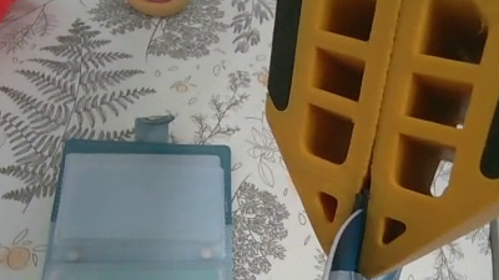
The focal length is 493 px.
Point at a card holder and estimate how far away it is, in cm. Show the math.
Pixel: (134, 275)
Opposite edges: (44, 267), (231, 262)
Size in the image = √((231 - 44)² + (267 - 262)²) = 187 px
Real size ≈ 10.2 cm
Distance from the camera = focal length · real size / size in the image = 493 · 10.2 / 187 = 26.9 cm
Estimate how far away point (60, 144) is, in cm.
31.4
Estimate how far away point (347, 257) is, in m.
0.097
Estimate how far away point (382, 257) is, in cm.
9.7
